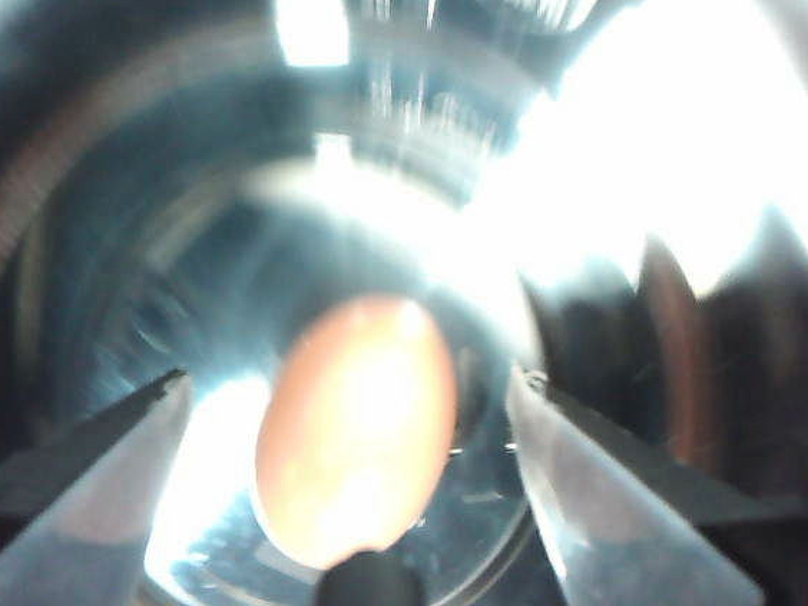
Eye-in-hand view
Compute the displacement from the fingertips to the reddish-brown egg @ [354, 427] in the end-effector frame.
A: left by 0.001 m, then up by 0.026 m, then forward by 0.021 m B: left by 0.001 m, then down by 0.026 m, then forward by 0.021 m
B: left by 0.001 m, then down by 0.026 m, then forward by 0.021 m
